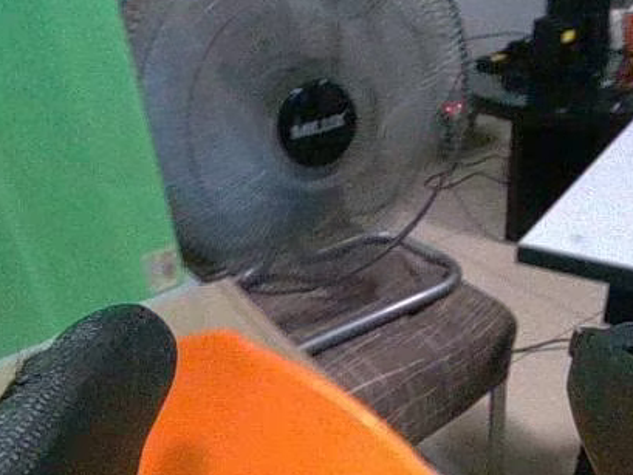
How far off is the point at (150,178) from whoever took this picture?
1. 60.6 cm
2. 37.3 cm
2

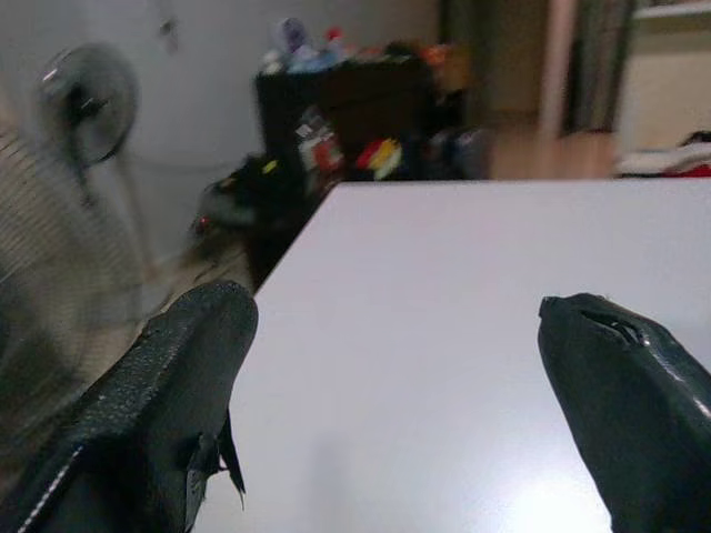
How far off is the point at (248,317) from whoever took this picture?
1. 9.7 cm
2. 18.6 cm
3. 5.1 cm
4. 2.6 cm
1

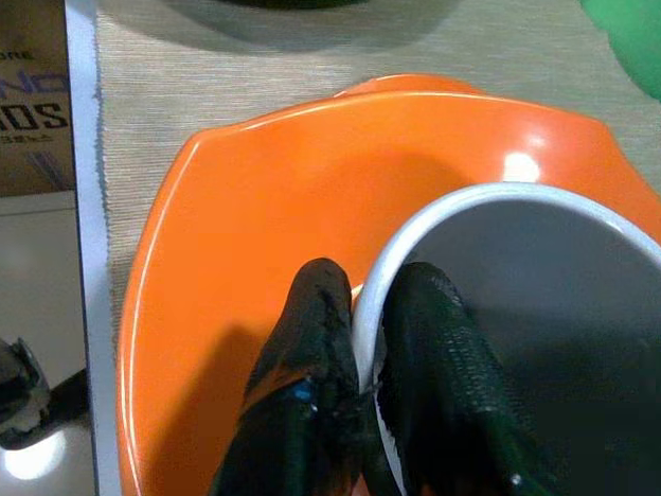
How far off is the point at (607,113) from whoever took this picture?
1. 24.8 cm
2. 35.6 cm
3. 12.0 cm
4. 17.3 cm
1

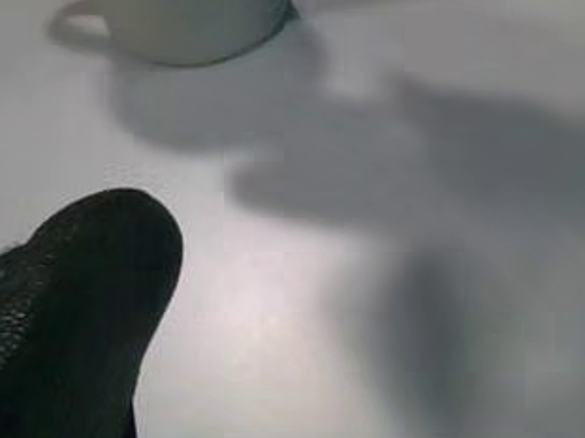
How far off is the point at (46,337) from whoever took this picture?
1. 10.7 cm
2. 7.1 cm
2

